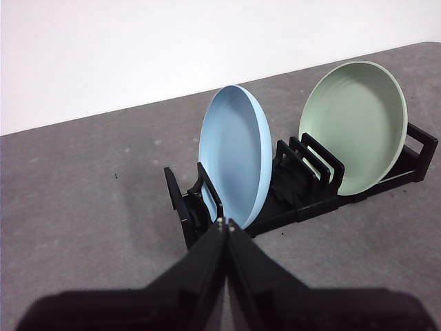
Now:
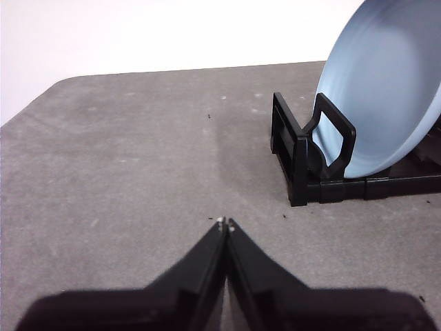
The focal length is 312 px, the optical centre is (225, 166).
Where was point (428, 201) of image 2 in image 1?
[282, 233]
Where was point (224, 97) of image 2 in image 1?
[127, 149]
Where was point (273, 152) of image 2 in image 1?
[174, 208]
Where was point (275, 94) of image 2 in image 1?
[165, 167]
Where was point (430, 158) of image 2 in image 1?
[283, 196]
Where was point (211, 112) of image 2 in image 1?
[117, 170]
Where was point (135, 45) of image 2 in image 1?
[28, 103]
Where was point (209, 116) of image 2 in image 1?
[115, 176]
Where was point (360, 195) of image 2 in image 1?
hidden
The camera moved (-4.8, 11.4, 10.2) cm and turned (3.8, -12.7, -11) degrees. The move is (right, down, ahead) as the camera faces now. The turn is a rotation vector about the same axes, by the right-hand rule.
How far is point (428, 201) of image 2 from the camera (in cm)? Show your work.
Match in image 1: (282, 233)
Lens distortion: small
Corrected for the turn = (282, 233) rotated by (-3.8, 12.7, 11) degrees = (342, 278)
Shift in x = 342 − 428 = -86 px
Pixels from centre = 342 − 225 = 117 px
Depth = (focal length × move right − pixels from centre × move ahead) ÷ shift = (312 × (-4.8) − 117 × 10.2) ÷ (-86) = (-1497.6 − 1193.4) ÷ (-86) = -2691 ÷ (-86) = 31.3 cm
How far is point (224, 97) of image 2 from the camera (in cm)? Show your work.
Match in image 1: (127, 149)
Lens distortion: small
Corrected for the turn = (127, 149) rotated by (-3.8, 12.7, 11) degrees = (202, 159)
Shift in y = 159 − 97 = 62 px
Pixels from centre = 159 − 166 = -7 px
Depth = (focal length × move down − pixels from centre × move ahead) ÷ shift = (312 × 11.4 − (-7) × 10.2) ÷ 62 = (3556.8 − (-71.4)) ÷ 62 = 3628.2 ÷ 62 = 58.5 cm
